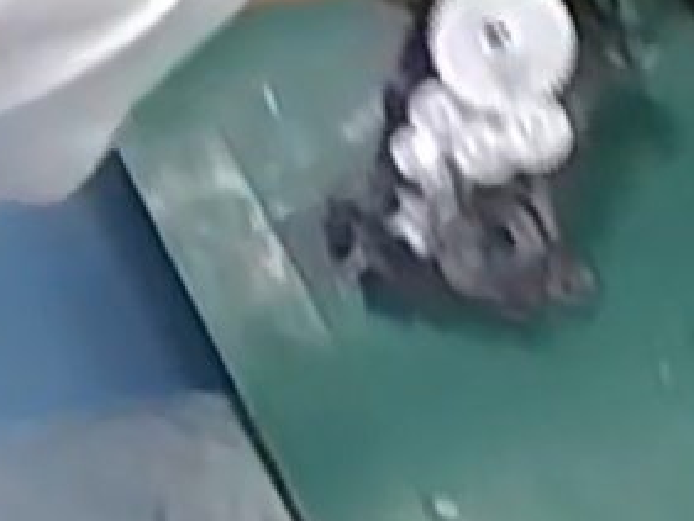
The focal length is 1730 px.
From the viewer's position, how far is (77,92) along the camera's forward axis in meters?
0.36

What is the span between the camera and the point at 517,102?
1.664 ft

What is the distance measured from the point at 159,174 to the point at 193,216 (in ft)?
0.06

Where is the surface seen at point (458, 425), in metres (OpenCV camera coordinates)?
(0.034, 0.051, 0.533)

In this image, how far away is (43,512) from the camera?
647 millimetres

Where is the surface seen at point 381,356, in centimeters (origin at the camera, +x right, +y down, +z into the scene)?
(1.1, 3.0, 54.5)

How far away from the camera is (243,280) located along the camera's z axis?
553mm

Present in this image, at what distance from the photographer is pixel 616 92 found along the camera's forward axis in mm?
546

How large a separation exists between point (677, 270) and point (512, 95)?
0.08 m

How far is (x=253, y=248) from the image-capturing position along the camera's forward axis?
552 mm

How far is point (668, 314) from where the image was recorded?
1.734ft

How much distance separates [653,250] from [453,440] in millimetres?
86

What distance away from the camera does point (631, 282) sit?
0.53 m

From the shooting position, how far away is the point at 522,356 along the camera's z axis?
53.7 centimetres

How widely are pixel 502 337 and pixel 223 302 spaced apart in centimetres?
8.8

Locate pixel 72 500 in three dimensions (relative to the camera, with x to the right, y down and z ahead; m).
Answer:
(-0.099, 0.088, 0.651)
